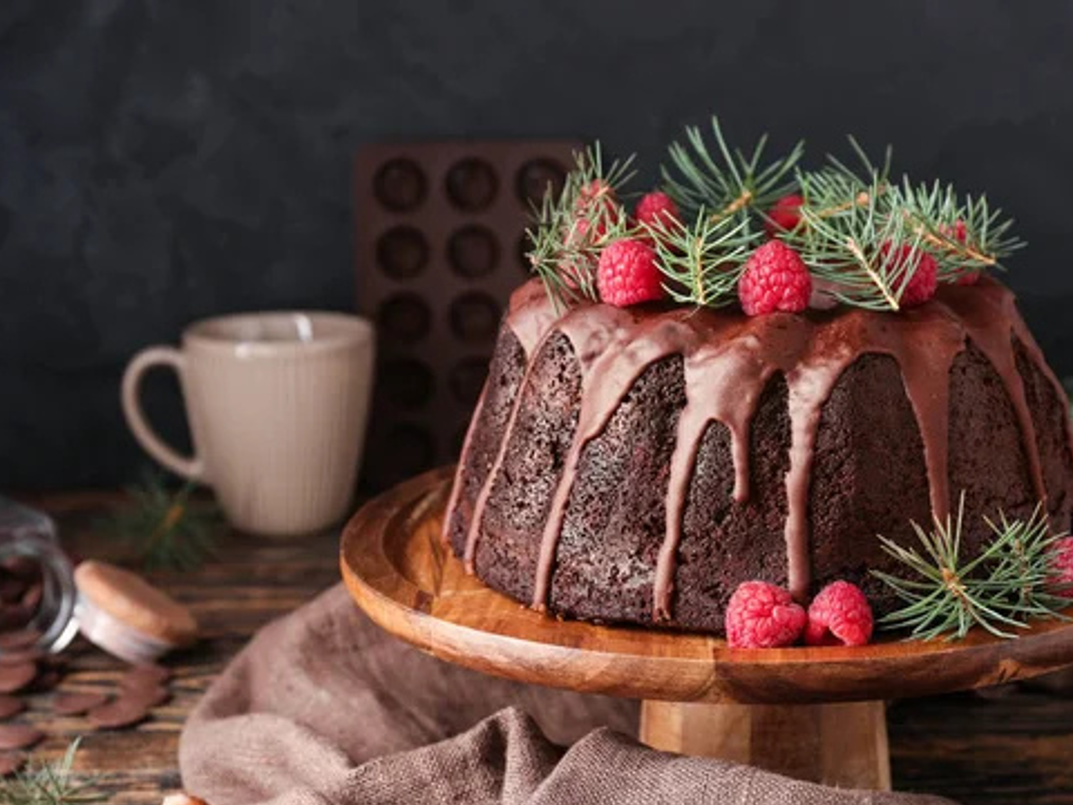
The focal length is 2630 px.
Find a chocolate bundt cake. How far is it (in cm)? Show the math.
Position in the image: (749, 448)
Endpoints: (454, 484), (1067, 412)
Apparent size = √((1067 − 454)² + (484 − 412)²) = 617 px
Actual size ≈ 20.7 cm
Distance = focal length × actual size / apparent size = 2630 × 20.7 / 617 = 88.2 cm
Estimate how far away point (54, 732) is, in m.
1.03
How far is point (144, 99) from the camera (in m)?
1.30
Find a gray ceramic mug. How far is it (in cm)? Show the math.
Position in the image: (269, 414)
Endpoints: (150, 347), (356, 472)
Apparent size = √((356 − 150)² + (472 − 347)²) = 241 px
Actual size ≈ 11.5 cm
Distance = focal length × actual size / apparent size = 2630 × 11.5 / 241 = 125.5 cm
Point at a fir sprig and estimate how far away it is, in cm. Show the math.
Position in the image: (973, 580)
Endpoints: (893, 591), (1053, 566)
Apparent size = √((1053 − 893)² + (591 − 566)²) = 162 px
Actual size ≈ 5.4 cm
Distance = focal length × actual size / apparent size = 2630 × 5.4 / 162 = 87.7 cm
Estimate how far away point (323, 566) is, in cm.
123.6
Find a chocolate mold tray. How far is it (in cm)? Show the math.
Position in the image: (439, 280)
Endpoints: (394, 481), (475, 141)
Apparent size = √((475 − 394)² + (481 − 141)²) = 350 px
Actual size ≈ 17.4 cm
Distance = focal length × actual size / apparent size = 2630 × 17.4 / 350 = 130.7 cm
